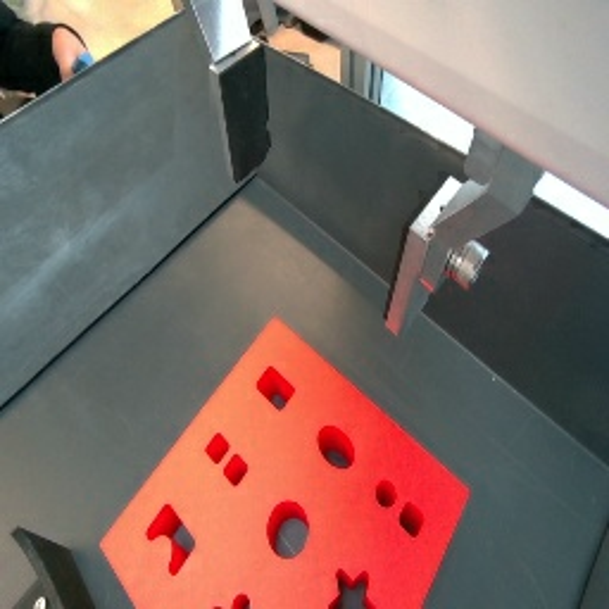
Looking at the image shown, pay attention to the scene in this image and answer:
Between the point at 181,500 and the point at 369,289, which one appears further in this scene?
the point at 369,289

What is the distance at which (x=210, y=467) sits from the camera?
33.7 cm

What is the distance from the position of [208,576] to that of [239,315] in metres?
0.23

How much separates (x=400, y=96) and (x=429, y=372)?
758mm

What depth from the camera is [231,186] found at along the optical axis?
0.57 m

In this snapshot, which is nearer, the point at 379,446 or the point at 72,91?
the point at 379,446

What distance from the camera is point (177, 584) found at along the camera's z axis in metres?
0.30

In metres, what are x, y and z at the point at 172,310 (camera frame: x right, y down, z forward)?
(-0.163, 0.006, 0.482)

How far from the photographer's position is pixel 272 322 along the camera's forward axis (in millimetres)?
402

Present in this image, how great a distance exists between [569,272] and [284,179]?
35.9 centimetres

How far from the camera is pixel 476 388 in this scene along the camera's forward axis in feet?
1.32

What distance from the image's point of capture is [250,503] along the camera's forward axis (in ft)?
1.05

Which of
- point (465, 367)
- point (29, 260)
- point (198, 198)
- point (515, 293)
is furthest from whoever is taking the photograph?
point (198, 198)

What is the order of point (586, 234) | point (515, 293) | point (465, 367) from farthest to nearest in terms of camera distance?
point (465, 367) → point (515, 293) → point (586, 234)

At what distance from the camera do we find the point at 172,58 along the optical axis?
21.07 inches

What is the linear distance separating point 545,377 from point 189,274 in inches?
16.86

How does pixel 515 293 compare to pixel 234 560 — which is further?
pixel 515 293

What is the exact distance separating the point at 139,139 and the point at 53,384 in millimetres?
264

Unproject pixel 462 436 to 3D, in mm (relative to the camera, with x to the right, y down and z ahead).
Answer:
(171, 103, 382)

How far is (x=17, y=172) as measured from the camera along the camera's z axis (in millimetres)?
450

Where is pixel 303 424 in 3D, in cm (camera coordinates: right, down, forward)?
(0.5, 8.5, 34.9)

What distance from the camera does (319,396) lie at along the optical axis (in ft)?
1.18

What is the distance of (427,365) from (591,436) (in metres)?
0.16
